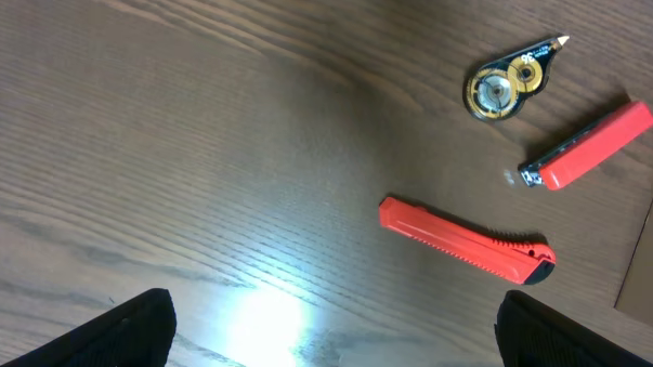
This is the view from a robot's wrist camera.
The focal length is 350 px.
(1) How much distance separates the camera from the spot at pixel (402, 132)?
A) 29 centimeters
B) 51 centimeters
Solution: A) 29 centimeters
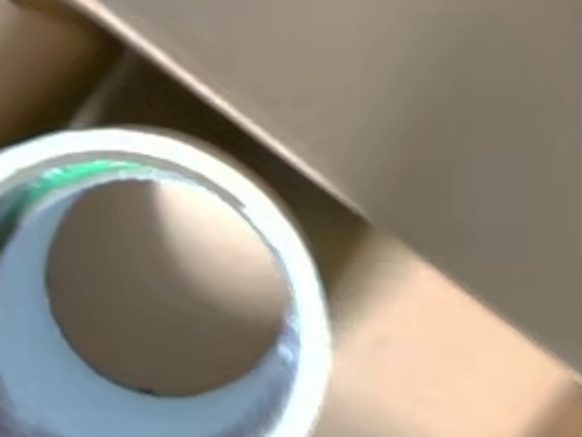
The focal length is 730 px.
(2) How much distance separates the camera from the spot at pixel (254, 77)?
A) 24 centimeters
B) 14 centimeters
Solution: B) 14 centimeters
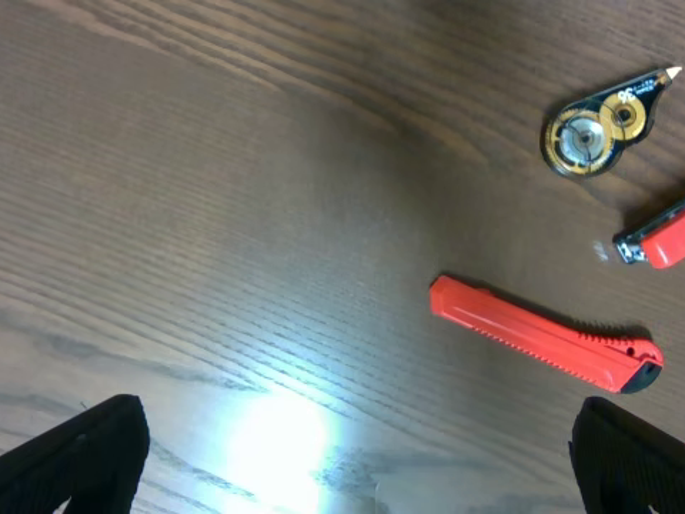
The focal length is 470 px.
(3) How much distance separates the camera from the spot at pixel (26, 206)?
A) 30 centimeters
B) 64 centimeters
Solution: A) 30 centimeters
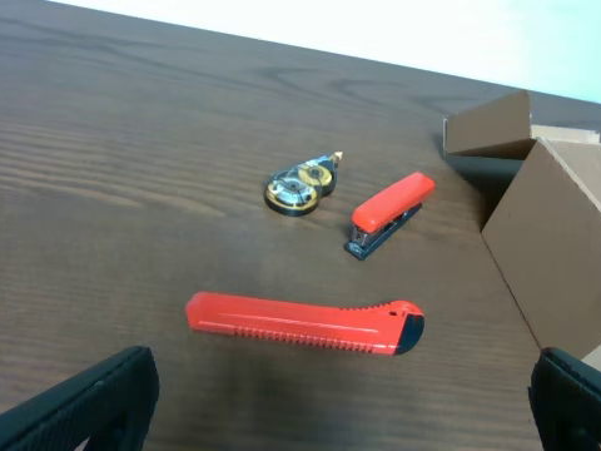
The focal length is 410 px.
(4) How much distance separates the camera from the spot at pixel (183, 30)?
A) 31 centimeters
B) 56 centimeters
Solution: B) 56 centimeters
